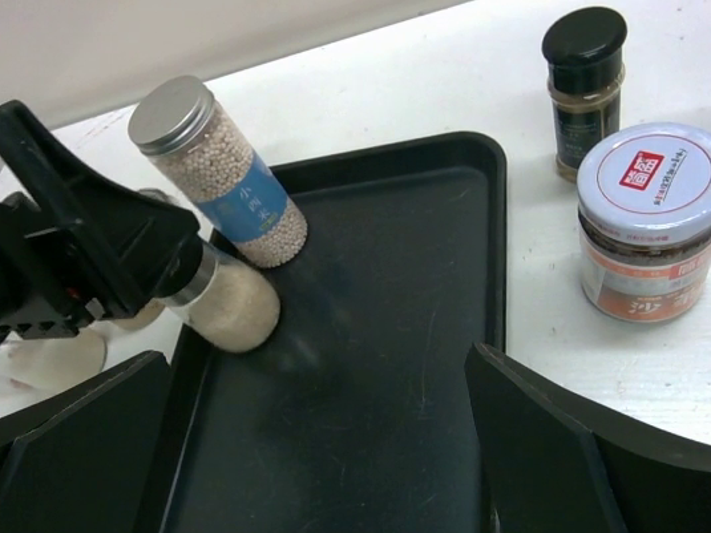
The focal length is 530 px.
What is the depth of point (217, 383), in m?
0.394
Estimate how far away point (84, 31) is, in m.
0.649
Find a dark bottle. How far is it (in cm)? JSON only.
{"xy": [584, 41], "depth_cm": 27.2}
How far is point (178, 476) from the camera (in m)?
0.368
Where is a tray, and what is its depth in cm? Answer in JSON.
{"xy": [314, 479], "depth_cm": 32.6}
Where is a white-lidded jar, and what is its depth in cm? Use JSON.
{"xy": [657, 181], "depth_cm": 22.7}
